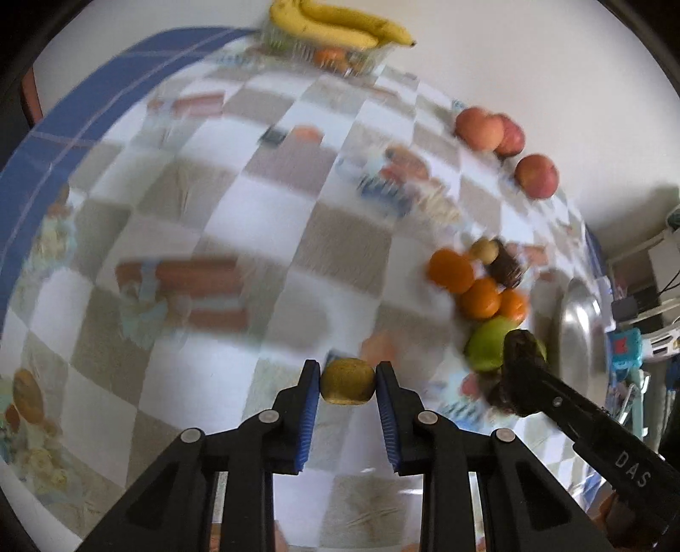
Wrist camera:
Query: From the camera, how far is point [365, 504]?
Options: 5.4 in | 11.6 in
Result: 5.4 in
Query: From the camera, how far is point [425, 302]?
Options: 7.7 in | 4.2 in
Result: 7.7 in
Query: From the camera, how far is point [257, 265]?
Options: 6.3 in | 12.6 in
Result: 6.3 in
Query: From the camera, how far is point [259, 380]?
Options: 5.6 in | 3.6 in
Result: 5.6 in
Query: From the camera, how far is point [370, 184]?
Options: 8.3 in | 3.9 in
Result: 8.3 in
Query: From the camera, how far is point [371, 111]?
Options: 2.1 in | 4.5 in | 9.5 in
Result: 9.5 in
